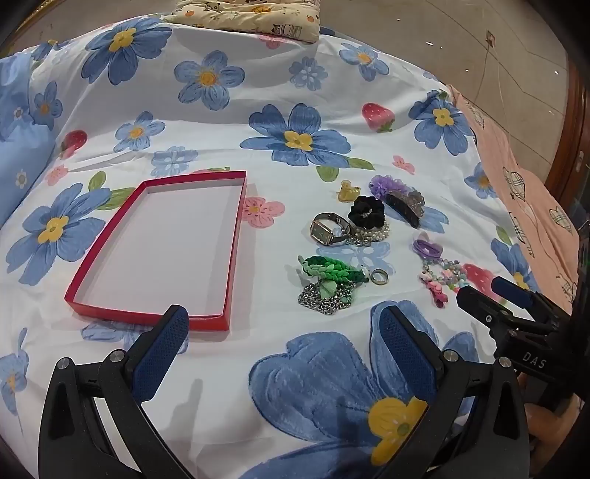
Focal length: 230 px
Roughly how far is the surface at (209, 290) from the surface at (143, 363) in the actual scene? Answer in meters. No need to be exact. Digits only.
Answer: 0.17
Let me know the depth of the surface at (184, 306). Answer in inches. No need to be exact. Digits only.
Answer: 8
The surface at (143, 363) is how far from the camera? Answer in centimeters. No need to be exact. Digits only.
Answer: 6
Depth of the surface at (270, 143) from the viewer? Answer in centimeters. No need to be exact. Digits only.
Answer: 52
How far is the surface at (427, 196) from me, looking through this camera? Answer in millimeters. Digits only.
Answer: 450
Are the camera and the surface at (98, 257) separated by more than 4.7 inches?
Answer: Yes.
